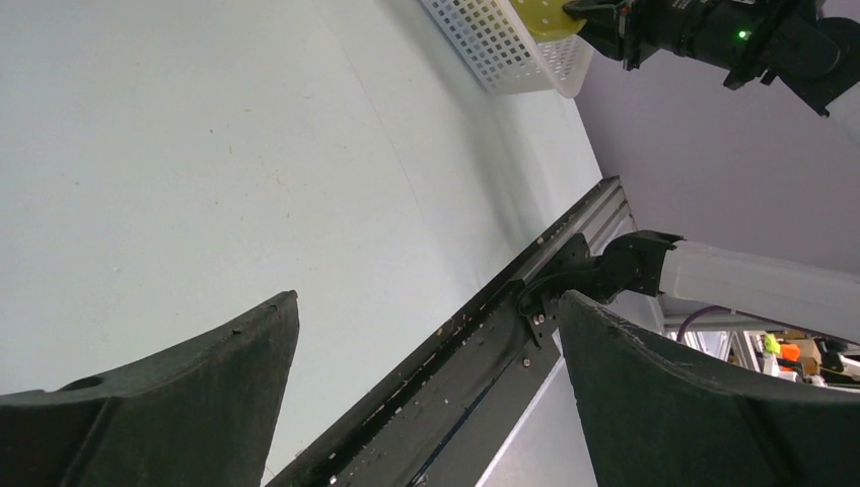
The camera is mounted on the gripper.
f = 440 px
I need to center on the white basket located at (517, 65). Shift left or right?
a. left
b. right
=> b.
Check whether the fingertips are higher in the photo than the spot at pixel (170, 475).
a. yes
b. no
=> a.
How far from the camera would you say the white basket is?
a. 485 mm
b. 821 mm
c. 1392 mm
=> a.
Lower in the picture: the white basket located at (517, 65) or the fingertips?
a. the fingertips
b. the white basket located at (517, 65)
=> a.
